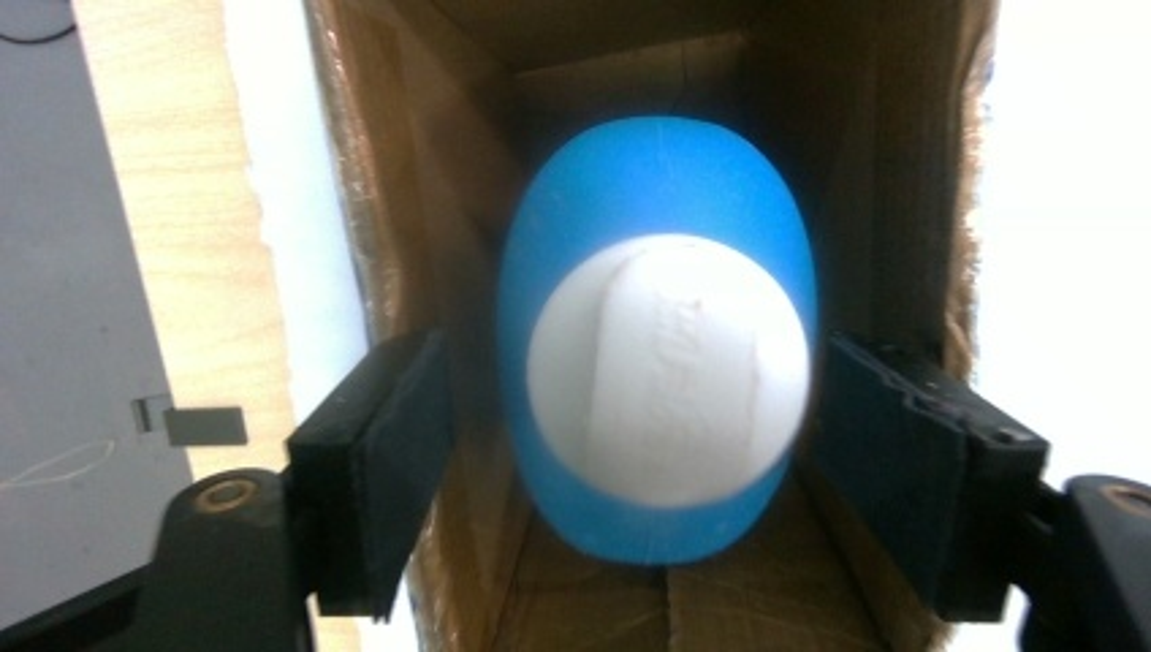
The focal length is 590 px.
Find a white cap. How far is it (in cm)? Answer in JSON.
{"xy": [669, 357], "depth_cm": 6.6}
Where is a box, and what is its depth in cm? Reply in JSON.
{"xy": [468, 80], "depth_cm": 16.1}
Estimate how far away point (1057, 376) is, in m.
0.25
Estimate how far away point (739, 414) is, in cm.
6.7
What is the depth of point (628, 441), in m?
0.07
